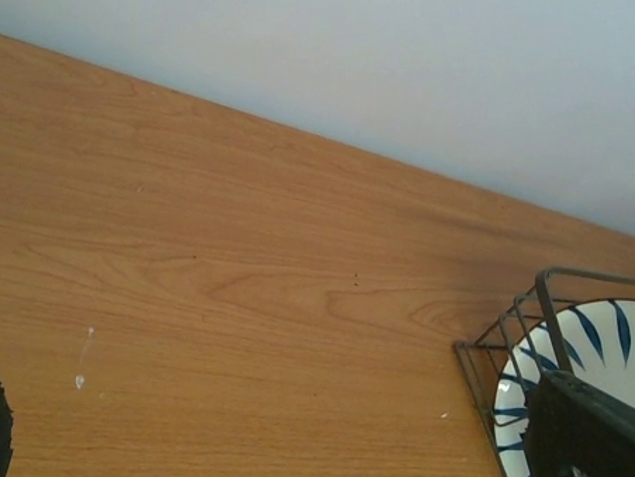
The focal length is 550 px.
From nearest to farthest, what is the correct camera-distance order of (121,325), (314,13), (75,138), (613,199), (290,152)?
(121,325)
(75,138)
(314,13)
(290,152)
(613,199)

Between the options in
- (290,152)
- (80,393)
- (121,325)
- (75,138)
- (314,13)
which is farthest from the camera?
(290,152)

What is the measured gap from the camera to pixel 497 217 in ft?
2.276

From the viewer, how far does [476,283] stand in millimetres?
604

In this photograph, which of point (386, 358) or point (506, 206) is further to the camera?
point (506, 206)

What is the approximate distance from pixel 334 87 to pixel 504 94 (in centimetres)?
18.3

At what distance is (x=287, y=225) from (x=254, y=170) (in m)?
0.063

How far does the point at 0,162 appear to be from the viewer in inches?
14.88

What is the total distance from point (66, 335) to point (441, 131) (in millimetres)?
449

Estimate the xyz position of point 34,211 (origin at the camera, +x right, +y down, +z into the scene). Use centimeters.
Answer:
(-20.2, -1.9, 37.4)

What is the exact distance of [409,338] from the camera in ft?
1.672

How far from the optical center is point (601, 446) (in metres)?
0.079

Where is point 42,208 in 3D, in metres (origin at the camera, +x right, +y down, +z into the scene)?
(-0.198, -0.021, 0.379)

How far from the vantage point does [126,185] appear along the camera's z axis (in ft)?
1.403

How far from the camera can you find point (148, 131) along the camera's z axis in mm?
469

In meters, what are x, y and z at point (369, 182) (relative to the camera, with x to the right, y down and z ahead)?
(0.055, -0.061, 0.597)

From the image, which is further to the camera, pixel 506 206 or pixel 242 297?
pixel 506 206

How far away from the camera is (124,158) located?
1.442 ft

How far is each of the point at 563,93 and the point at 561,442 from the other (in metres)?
0.587

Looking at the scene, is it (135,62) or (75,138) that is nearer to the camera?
(75,138)

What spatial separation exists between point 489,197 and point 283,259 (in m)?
0.341

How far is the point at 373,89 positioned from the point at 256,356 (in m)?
0.298

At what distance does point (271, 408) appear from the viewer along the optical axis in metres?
0.401
